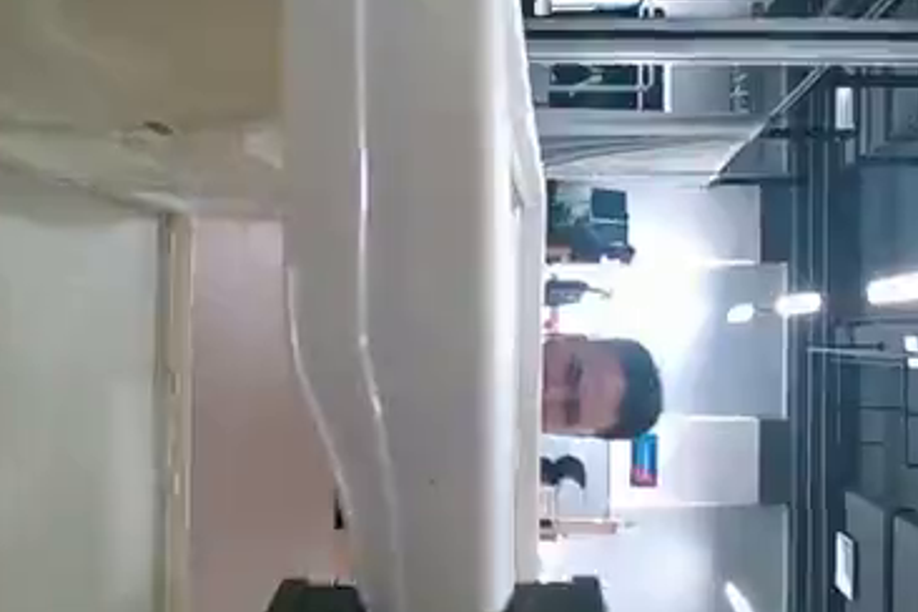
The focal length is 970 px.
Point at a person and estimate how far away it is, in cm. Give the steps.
Pixel: (600, 385)
Edges: (601, 339), (601, 437)
Size in the image = 437 − 339 = 98 px
Physical size ≈ 16.2 cm
Distance from the camera = focal length × physical size ÷ size in the image = 970 × 16.2 ÷ 98 = 160.3 cm
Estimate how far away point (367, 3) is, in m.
0.11
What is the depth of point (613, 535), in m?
6.88
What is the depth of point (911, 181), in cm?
583.1
